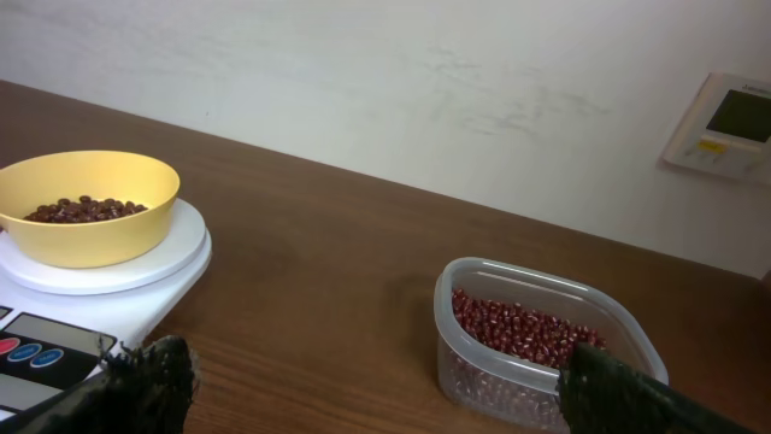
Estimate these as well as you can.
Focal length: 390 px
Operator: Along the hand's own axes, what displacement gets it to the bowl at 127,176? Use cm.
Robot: The fingertips will meet the bowl at 127,176 after a gripper-frame move of 22.8 centimeters to the left, 4.0 centimeters down and 25.4 centimeters forward.
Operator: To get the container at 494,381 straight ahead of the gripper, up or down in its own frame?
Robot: For pointing at the container at 494,381, the required vertical shift in the gripper's own frame is down.
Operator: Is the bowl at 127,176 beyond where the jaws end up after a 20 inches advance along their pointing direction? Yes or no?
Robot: no
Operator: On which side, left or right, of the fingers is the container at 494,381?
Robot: Going by the photo, right.
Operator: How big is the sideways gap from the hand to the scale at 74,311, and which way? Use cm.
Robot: Roughly 21.1 centimeters to the left for the scale at 74,311.
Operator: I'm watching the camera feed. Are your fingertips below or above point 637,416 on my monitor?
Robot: The fingertips appear above point 637,416 in the picture.
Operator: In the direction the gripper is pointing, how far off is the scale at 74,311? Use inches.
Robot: 5.5 inches forward.
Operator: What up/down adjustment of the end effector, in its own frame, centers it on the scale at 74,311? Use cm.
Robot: The TCP, moving up or down in gripper coordinates to center on the scale at 74,311, needs to go 9.8 centimeters down.
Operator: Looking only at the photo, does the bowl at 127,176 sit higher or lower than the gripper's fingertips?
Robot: In the photo, the bowl at 127,176 appears higher than the gripper's fingertips.
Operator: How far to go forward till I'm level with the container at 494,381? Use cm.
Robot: Estimated 12.0 centimeters.
